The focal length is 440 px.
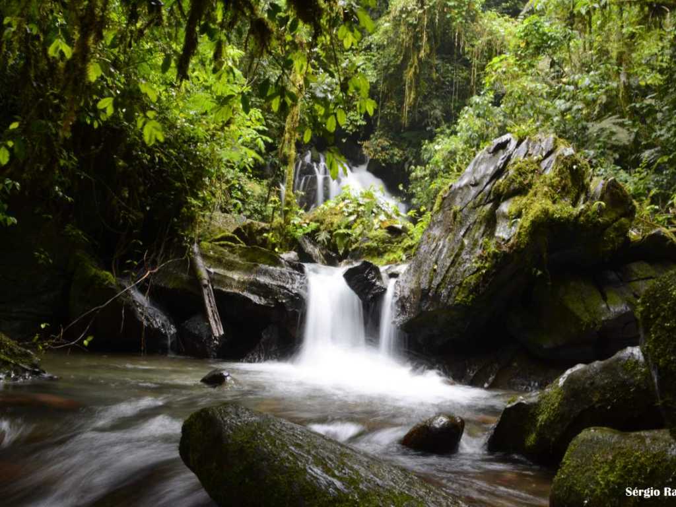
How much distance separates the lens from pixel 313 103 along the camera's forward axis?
2293 millimetres

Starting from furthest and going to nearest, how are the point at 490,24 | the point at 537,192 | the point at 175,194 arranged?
the point at 490,24 → the point at 175,194 → the point at 537,192

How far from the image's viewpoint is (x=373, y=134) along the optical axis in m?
19.3

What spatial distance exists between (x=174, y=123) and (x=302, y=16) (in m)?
6.05

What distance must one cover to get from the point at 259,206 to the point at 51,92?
8.76 meters

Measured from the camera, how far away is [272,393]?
18.8 feet

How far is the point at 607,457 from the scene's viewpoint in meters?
2.31

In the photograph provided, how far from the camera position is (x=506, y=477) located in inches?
123

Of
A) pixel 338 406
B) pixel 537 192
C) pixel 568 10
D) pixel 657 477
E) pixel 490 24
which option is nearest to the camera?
pixel 657 477

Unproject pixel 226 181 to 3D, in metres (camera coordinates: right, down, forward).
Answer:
(-2.55, -1.65, 10.08)

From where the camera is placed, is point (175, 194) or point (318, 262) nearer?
point (175, 194)

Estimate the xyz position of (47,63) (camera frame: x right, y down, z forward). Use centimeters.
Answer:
(-196, -128, 298)

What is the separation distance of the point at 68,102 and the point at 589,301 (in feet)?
22.5

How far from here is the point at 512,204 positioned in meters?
6.75

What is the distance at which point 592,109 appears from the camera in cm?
1023

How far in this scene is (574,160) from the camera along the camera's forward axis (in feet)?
22.6

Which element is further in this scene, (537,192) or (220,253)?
(220,253)

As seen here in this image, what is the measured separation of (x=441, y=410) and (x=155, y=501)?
11.3 feet

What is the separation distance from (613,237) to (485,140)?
5.41m

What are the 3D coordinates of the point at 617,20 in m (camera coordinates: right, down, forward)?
(5.86, -4.90, 9.29)

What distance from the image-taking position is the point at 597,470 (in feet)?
7.49

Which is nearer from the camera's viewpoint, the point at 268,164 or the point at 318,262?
the point at 318,262

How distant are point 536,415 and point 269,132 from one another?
51.2ft
